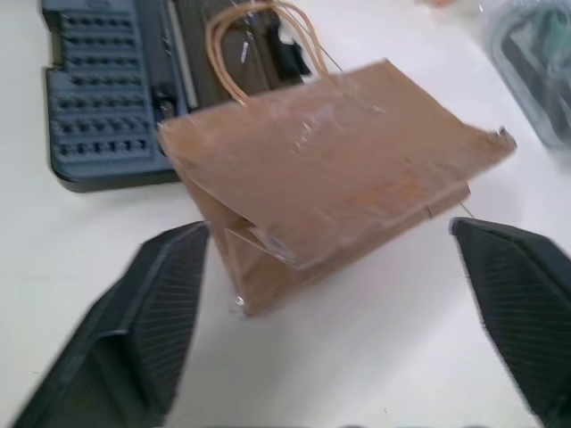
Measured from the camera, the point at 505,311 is 0.08m away.
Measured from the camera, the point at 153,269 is 0.07m away.
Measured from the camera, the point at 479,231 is 0.09m away.
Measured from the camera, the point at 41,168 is 0.19m away.
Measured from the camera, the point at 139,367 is 0.06m away.
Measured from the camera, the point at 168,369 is 0.07m away.
